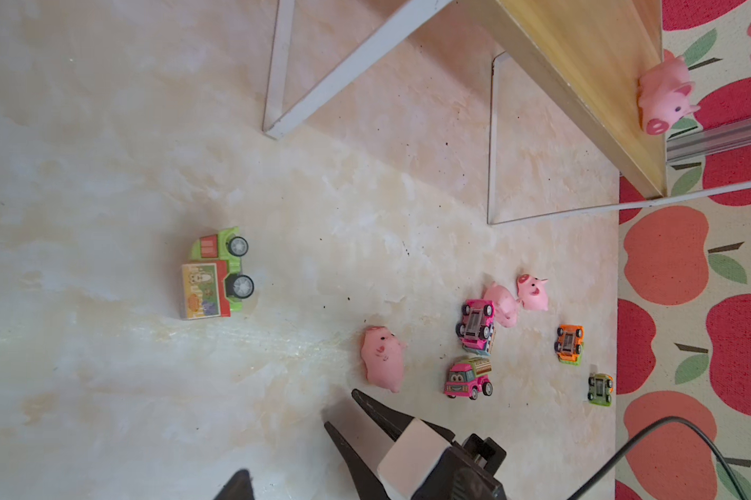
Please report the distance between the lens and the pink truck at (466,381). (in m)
The depth is 0.342m.
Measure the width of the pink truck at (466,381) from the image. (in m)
Something like 0.043m.
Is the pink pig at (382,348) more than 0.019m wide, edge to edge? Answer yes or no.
Yes.
